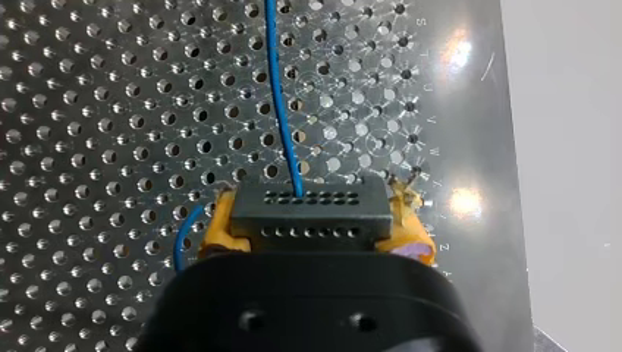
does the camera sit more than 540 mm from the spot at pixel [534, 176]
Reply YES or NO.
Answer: NO
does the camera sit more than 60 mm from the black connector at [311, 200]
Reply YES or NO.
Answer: YES
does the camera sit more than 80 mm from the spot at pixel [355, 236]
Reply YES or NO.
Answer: YES
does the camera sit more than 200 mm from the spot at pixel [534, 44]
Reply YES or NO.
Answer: YES
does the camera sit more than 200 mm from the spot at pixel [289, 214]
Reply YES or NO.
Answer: NO
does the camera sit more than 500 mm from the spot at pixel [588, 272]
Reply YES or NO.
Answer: NO
